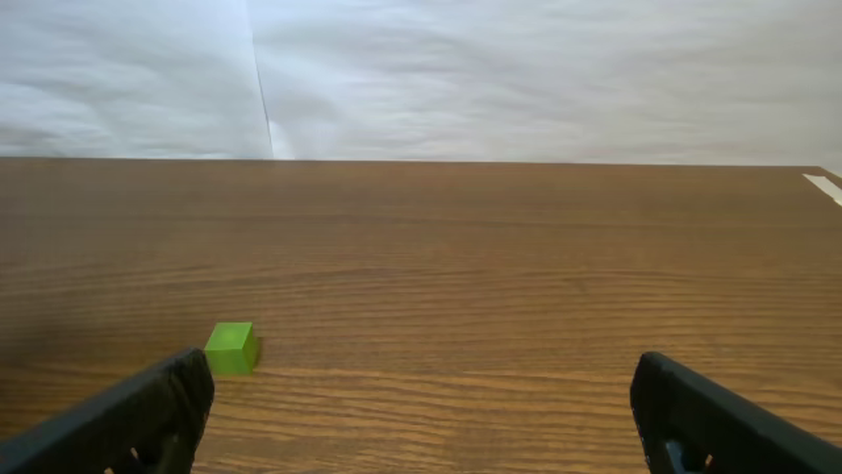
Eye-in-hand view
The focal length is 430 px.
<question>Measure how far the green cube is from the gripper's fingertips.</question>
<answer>about 23.8 centimetres</answer>
